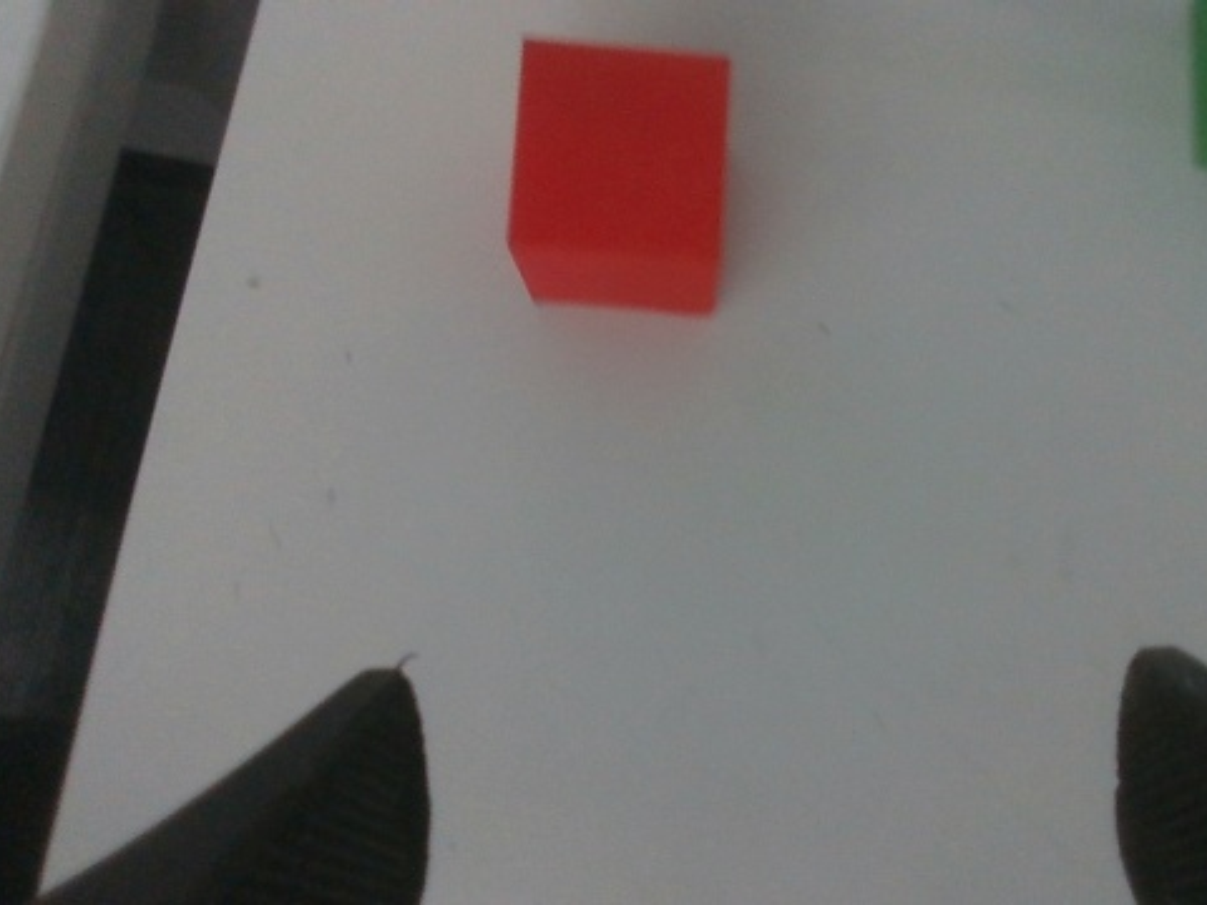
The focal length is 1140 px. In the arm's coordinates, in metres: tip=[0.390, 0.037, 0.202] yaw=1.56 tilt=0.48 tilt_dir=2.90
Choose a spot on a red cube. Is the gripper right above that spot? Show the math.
Red cube: pixel (624, 172)
Going straight down, the gripper lands at: (668, 639)
Error right in the picture ≈ -0.010 m
Error up in the picture ≈ 0.115 m
Picture right, in the arm's axes = (cos(yaw), sin(yaw)) = (cos(1.56), sin(1.56)) = (0.011, 1.000)
Picture up, in the arm's axes = (-sin(yaw), cos(yaw)) = (-1.000, 0.011)
Move = error right · picture right + error up · picture up = -0.010 · (0.011, 1.000) + 0.115 · (-1.000, 0.011) = (-0.115, -0.009) m
Goal = tip + move = (0.390, 0.037) + (-0.115, -0.009) = (0.275, 0.028) m
Length of the move = √((-0.115)² + (-0.009)²) = 0.115 m
Lined up (within 0.02 m)? 0.115 ≥ 0.02, so no
